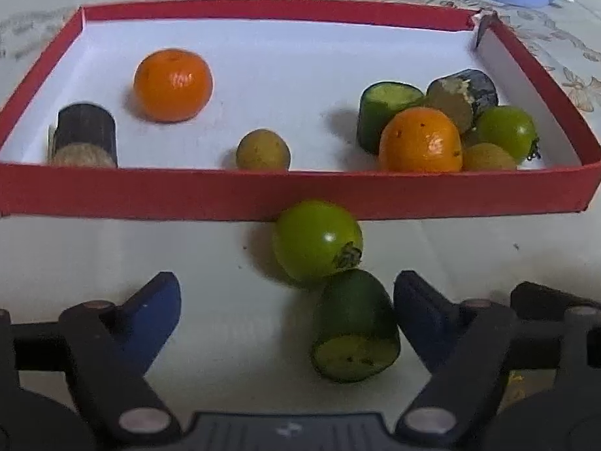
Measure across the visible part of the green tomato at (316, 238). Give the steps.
Real size ≈ 3.4 cm
Edge pixels: (275, 257), (357, 221)
Size in the image = sqrt((357 - 275)^2 + (257 - 221)^2) = 90 px
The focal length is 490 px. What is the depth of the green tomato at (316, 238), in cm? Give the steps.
Distance from the camera = focal length * real size / size in the image = 490 * 3.4 / 90 = 18.5 cm
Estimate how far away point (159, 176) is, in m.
0.19
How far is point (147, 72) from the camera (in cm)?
25.0
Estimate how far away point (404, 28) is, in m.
0.35
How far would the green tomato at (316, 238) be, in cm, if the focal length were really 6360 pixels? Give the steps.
Distance from the camera = focal length * real size / size in the image = 6360 * 3.4 / 90 = 240.3 cm
